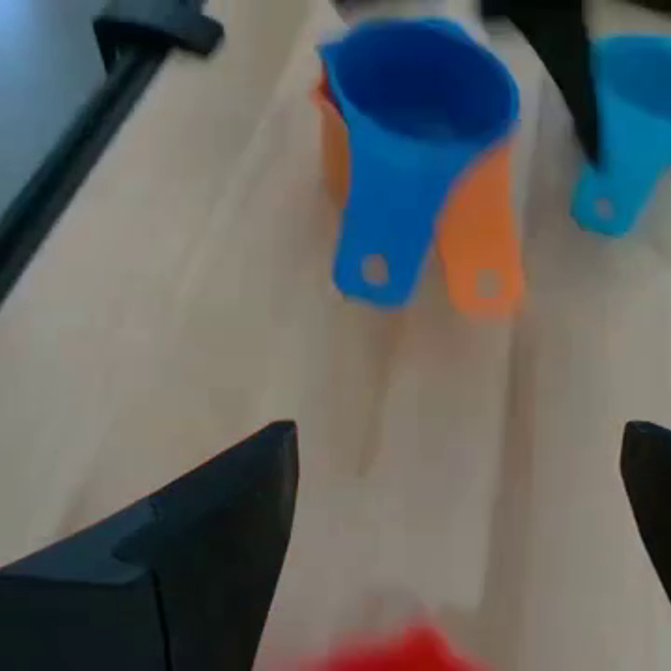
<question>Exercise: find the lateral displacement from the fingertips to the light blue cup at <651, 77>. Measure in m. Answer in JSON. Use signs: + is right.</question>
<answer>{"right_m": 0.119}</answer>
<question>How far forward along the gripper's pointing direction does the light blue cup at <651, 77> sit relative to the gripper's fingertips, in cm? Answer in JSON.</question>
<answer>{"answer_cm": 26.2}</answer>
